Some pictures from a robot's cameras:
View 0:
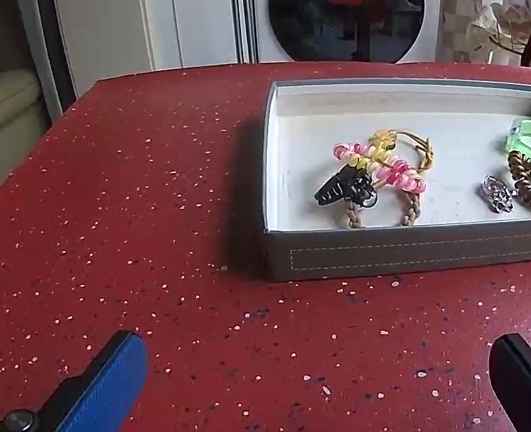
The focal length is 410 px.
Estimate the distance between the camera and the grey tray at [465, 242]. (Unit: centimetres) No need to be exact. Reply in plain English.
It's 20 centimeters away.

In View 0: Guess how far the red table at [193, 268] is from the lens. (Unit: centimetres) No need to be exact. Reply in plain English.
Its depth is about 24 centimeters.

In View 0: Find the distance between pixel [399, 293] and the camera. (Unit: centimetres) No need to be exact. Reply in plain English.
Looks like 21 centimeters.

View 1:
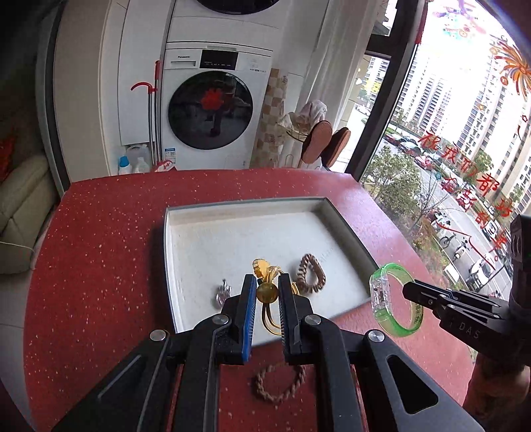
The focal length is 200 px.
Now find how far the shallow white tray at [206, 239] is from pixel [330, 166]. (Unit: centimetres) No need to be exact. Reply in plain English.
It's about 92 centimeters.

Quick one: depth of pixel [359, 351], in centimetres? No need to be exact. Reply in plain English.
6 centimeters from the camera.

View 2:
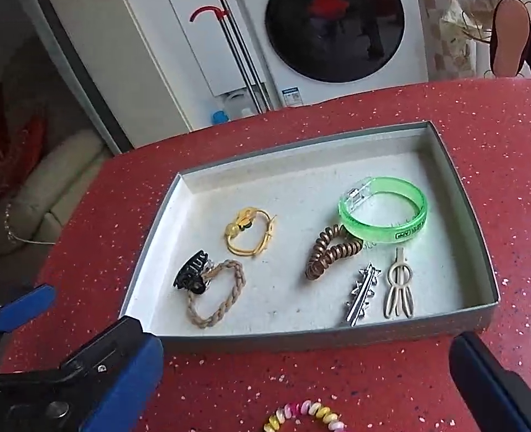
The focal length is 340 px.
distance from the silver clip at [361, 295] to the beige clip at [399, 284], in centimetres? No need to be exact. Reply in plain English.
Around 3 centimeters.

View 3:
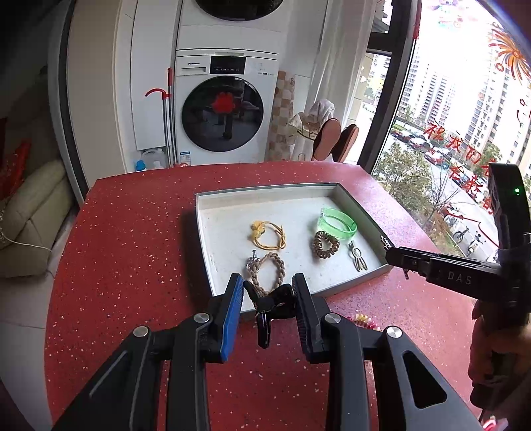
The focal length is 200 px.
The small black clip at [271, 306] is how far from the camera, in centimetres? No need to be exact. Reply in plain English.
The small black clip at [271, 306] sits about 11 centimeters away.

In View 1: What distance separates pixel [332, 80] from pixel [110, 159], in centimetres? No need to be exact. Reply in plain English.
Just about 124 centimeters.

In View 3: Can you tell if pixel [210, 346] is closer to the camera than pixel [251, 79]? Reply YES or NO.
YES

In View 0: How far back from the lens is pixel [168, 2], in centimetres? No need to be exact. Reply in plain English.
It's 114 centimeters away.

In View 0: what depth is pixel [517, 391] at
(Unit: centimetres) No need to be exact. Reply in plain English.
Roughly 8 centimeters from the viewpoint.

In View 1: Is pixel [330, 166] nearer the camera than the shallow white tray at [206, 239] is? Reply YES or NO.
NO

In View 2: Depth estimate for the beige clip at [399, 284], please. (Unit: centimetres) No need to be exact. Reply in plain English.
Somewhere near 23 centimeters.

